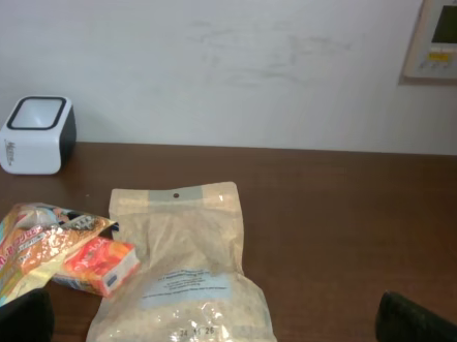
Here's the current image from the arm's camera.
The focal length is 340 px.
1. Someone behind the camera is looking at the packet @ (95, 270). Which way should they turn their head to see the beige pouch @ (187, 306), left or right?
right
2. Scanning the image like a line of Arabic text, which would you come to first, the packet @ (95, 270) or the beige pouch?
the beige pouch
